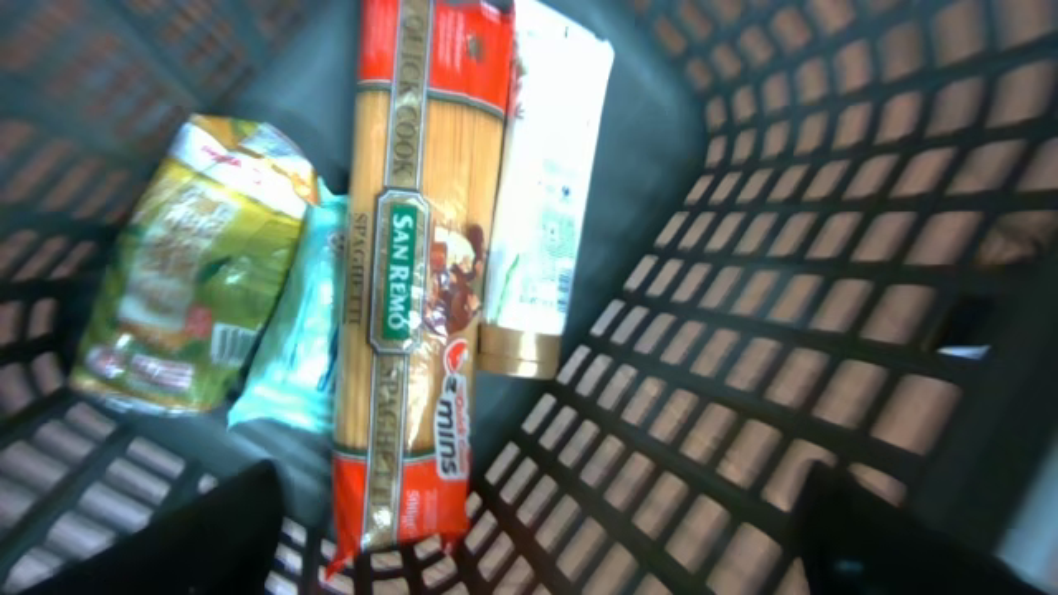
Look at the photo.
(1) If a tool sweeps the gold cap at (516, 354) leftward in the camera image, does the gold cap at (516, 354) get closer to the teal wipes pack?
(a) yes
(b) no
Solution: a
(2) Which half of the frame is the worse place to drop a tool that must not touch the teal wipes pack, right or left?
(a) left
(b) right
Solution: a
